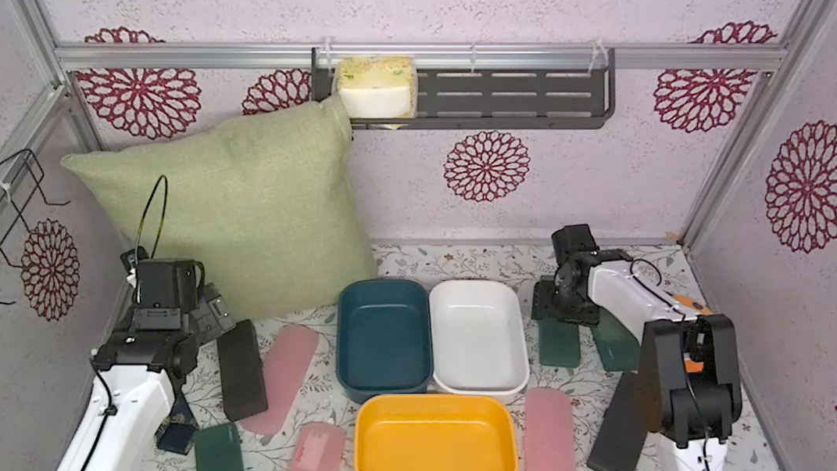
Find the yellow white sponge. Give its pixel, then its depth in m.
(377, 86), 0.917 m
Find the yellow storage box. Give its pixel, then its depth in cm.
(409, 447), 94.7 cm
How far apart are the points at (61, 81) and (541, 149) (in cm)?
85.3
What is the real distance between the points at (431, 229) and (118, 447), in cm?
88.7
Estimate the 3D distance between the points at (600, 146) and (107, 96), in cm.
90.5
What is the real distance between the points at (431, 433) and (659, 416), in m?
0.416
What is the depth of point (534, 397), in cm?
100.2
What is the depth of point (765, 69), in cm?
96.9
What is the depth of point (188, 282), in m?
0.654
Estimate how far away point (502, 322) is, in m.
1.106
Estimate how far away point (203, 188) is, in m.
0.867
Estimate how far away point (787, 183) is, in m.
0.992
